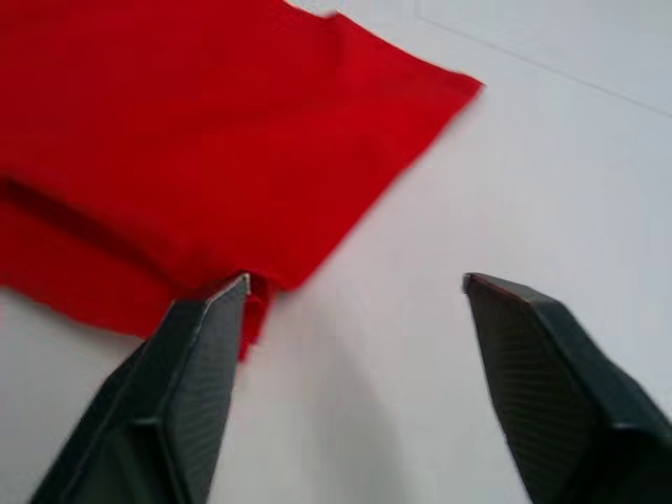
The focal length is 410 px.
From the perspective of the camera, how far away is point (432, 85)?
0.247 m

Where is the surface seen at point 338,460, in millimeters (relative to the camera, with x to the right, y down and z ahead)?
(1, 59, 113)

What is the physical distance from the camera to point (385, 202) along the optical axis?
18.0 centimetres

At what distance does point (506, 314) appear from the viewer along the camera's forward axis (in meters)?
0.080

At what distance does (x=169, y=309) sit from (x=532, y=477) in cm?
7.0

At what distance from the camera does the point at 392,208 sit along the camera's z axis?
0.584ft

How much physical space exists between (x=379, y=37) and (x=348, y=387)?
0.247 m

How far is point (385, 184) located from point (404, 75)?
0.106 m

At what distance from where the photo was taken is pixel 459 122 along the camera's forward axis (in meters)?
0.232

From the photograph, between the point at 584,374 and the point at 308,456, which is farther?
the point at 308,456

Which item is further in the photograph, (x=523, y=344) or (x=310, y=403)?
(x=310, y=403)

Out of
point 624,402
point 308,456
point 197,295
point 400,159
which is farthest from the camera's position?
point 400,159

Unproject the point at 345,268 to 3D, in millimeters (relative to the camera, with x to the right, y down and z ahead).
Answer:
(4, 7, 152)

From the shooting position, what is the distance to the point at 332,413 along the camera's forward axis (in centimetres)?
12.1

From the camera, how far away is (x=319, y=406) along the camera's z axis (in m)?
0.121

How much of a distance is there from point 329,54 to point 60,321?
8.42 inches

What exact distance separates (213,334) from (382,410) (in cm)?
6.8

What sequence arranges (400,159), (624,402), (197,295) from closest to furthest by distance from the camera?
(624,402) < (197,295) < (400,159)

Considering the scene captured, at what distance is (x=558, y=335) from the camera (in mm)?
65

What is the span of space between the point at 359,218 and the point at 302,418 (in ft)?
0.266

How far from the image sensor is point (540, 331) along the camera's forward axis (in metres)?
0.067

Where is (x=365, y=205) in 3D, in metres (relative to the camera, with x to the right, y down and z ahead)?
(0.012, -0.018, 0.174)

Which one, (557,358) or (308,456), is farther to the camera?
(308,456)
